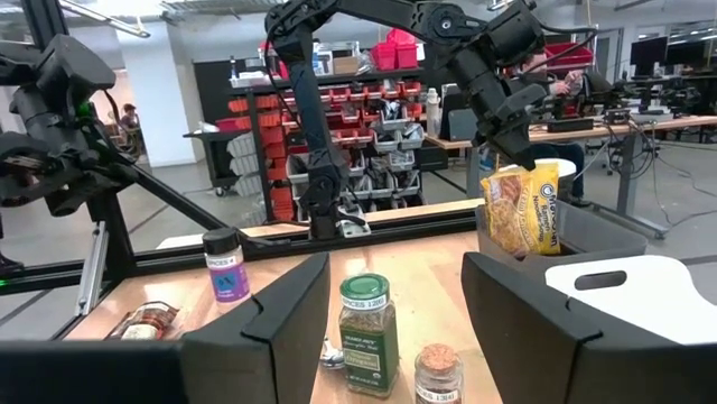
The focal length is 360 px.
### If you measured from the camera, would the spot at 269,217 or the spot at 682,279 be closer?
Comparing the spot at 269,217 with the spot at 682,279, the nearer to the camera is the spot at 682,279.

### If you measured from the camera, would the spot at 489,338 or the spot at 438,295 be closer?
Comparing the spot at 489,338 with the spot at 438,295, the nearer to the camera is the spot at 489,338.

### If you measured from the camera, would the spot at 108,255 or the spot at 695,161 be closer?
Comparing the spot at 108,255 with the spot at 695,161, the nearer to the camera is the spot at 108,255.

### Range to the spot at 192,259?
The spot at 192,259 is at a depth of 0.645 metres.

